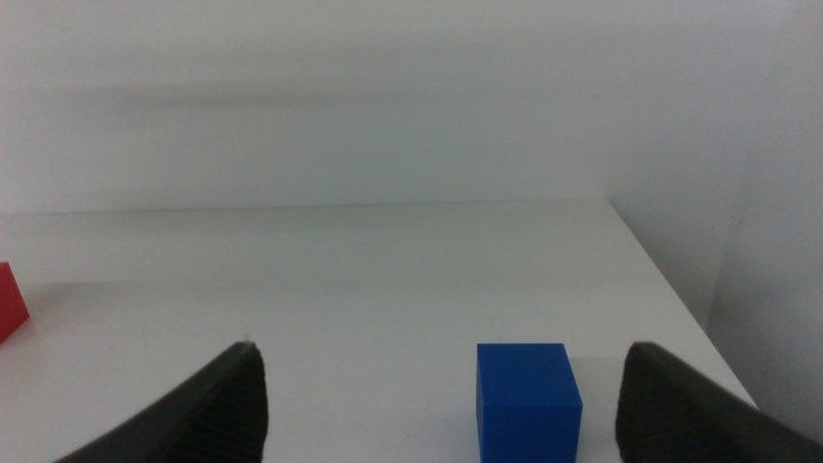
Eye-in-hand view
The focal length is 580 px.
How big is the gap between the gripper tips and the blue cube? Roughly is fine. 19cm
